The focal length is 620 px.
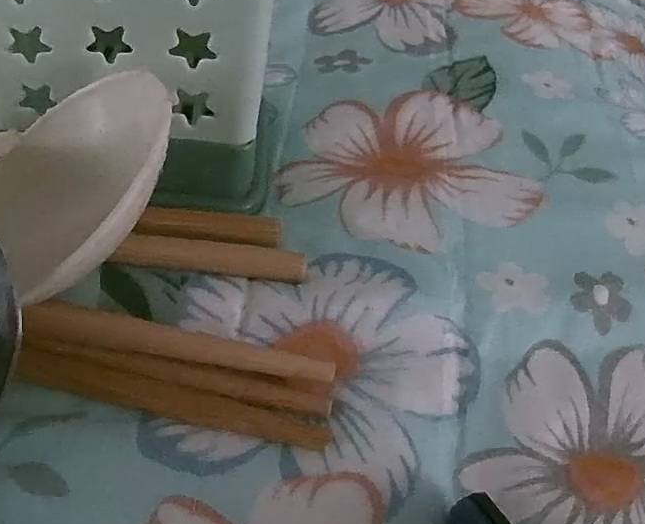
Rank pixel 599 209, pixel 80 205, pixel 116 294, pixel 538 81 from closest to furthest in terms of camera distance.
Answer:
pixel 80 205 < pixel 116 294 < pixel 599 209 < pixel 538 81

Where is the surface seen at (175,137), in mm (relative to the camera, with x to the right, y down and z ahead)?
(-33, -29, 137)

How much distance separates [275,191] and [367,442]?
0.070 m

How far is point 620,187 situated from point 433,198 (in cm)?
6.2

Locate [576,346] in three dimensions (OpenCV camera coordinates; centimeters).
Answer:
(5.9, 1.7, 13.2)

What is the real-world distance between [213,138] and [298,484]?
0.079 meters

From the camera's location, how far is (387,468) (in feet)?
0.356

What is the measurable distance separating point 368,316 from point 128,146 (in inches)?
2.38

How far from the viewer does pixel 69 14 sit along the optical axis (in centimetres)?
10.9

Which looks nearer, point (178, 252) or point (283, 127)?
point (178, 252)

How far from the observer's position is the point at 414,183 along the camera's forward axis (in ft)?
0.529

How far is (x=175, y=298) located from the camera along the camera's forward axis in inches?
5.02

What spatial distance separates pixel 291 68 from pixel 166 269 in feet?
0.309

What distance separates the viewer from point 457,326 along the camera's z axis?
0.434 ft

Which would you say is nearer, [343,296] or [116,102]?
[116,102]

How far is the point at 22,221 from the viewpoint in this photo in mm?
103

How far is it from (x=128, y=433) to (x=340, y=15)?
172mm

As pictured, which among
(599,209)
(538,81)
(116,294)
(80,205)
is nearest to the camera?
(80,205)

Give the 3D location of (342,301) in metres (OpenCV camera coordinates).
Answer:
(0.004, 0.008, 0.133)

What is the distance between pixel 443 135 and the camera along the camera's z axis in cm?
17.5

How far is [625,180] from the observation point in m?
0.170

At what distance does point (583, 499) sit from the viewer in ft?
0.356

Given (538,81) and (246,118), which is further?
(538,81)
